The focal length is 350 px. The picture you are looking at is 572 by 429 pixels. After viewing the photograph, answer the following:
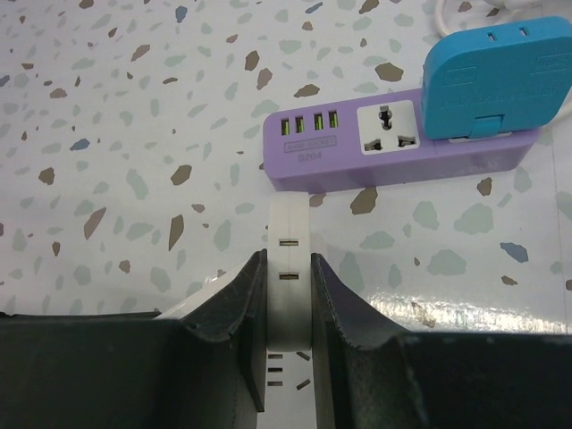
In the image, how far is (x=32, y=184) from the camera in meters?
0.30

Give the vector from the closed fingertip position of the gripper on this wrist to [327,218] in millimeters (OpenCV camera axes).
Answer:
(24, -19, 83)

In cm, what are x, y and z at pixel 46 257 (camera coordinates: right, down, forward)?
(-19.3, 3.0, 27.3)

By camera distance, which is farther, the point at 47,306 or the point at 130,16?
the point at 130,16

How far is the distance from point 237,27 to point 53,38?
208 millimetres

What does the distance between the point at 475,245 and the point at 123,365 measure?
214mm

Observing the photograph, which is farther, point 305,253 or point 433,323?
point 433,323

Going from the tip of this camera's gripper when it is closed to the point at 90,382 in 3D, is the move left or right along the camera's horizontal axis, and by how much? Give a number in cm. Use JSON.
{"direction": "left", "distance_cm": 1.7}

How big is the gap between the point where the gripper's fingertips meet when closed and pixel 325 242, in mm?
81

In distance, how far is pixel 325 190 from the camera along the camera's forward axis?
23.5cm

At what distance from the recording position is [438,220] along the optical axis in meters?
0.22

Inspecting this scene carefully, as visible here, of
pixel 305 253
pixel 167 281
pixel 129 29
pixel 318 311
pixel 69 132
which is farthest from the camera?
pixel 129 29

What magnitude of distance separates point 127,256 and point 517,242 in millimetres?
258

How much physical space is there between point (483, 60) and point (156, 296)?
23.3 centimetres

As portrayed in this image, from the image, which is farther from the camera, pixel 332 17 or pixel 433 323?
pixel 332 17

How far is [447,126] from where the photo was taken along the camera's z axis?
0.611 feet

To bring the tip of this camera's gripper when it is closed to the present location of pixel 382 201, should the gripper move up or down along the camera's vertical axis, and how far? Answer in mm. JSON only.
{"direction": "up", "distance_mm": 30}

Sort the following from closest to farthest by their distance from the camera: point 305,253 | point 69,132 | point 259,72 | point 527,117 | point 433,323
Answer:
point 305,253 < point 527,117 < point 433,323 < point 259,72 < point 69,132

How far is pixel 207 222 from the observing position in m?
0.25

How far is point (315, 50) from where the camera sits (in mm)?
279

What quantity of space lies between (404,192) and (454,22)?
0.14 meters

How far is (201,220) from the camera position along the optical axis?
25.3 cm

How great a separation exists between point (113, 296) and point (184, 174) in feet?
0.33

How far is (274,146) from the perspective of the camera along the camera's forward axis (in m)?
0.22

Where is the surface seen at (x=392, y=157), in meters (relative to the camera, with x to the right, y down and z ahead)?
(0.058, -0.036, 0.203)

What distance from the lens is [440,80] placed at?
0.531 feet

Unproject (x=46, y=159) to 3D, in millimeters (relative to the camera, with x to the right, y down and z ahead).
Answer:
(-217, -53, 307)
